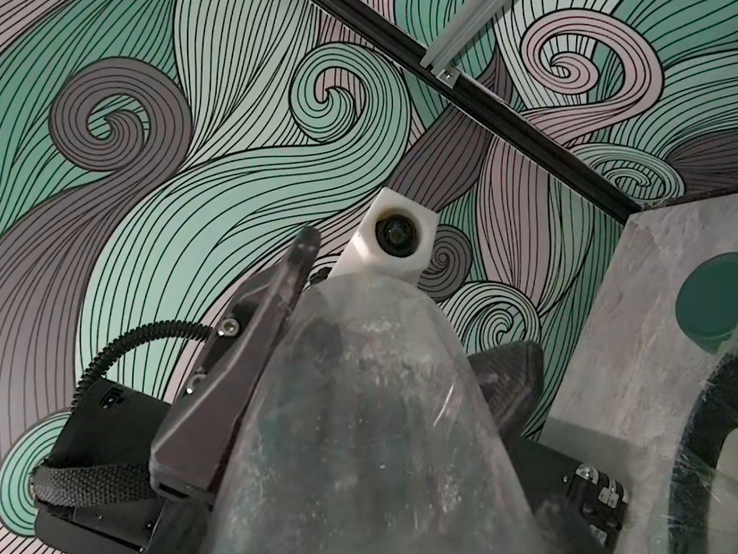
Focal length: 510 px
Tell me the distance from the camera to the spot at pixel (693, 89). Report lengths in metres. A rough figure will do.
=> Estimated at 0.55 m.
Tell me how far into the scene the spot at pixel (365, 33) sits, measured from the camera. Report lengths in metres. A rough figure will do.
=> Maybe 0.71 m.
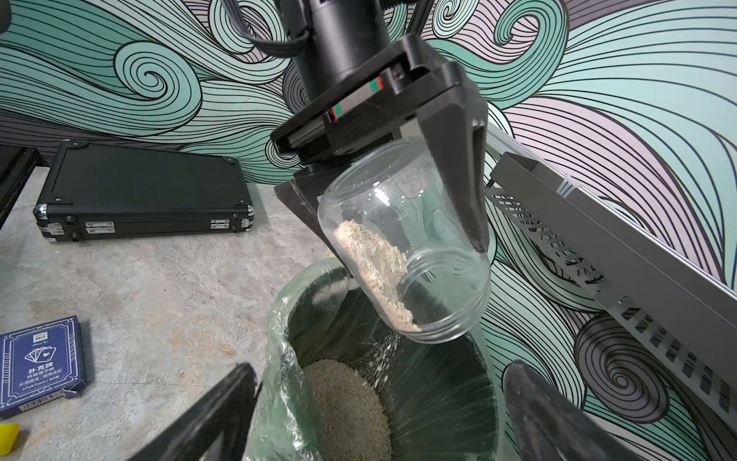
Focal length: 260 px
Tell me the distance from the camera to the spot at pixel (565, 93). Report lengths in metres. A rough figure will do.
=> Estimated at 0.43 m.
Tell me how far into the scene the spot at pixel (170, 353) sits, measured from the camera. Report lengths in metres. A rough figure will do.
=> Maybe 0.37 m.
